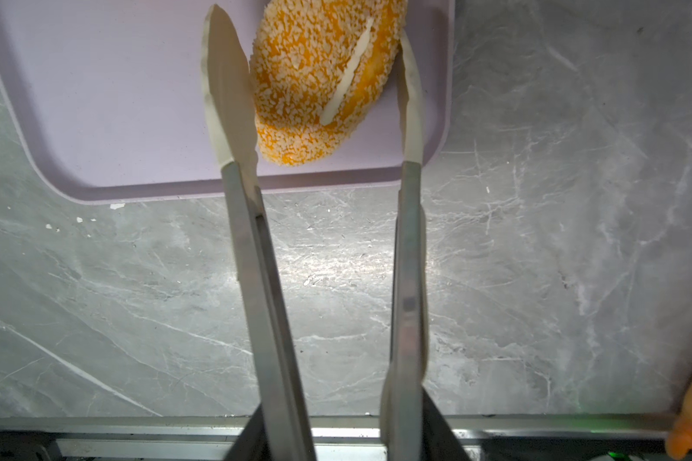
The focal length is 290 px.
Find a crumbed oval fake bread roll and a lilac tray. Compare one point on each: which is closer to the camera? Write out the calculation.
Crumbed oval fake bread roll: at (318, 19), depth: about 12.6 cm
Lilac tray: at (93, 50), depth: about 17.7 cm
Comparison: 12.6 < 17.7
Closer: crumbed oval fake bread roll
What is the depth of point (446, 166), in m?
0.19
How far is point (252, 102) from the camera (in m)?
0.13
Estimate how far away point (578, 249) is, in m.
0.20
